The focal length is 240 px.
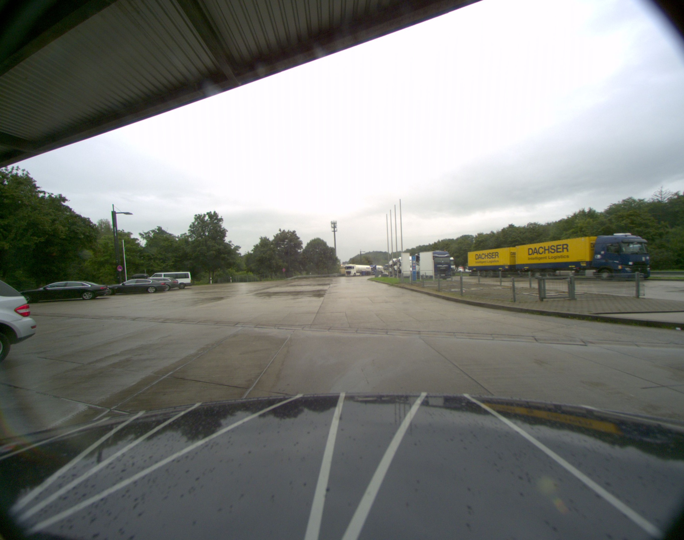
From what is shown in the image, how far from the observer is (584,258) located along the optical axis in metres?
22.0

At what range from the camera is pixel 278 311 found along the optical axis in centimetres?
1016

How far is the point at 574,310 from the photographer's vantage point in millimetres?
7631

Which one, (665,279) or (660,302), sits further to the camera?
(665,279)

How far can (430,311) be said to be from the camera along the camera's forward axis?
361 inches

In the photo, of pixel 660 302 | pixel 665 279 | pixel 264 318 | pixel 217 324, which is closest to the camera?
pixel 217 324

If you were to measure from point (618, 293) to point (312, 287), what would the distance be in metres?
20.5

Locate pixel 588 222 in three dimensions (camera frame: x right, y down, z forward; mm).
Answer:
(37685, -7625, 36894)

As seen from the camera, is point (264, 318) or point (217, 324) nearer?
point (217, 324)

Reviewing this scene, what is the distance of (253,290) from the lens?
2326 cm

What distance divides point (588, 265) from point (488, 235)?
3703 centimetres

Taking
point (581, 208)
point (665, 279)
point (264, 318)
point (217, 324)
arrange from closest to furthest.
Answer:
point (217, 324), point (264, 318), point (665, 279), point (581, 208)

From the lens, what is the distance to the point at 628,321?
6.06 m

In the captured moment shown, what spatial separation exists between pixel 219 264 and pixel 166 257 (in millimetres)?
7715

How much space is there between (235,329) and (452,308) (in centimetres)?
805

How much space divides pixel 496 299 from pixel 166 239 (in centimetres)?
4626

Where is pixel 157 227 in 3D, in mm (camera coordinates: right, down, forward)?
(-58433, -14220, 75704)

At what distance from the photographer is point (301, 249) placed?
6224 cm

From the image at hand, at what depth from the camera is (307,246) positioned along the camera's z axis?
67.0 meters

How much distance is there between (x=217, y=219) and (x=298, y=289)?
3114cm

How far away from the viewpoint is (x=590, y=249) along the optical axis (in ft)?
71.0

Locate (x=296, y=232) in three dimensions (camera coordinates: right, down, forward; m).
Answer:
(-12.25, -10.66, 63.13)

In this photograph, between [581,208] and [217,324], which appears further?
[581,208]
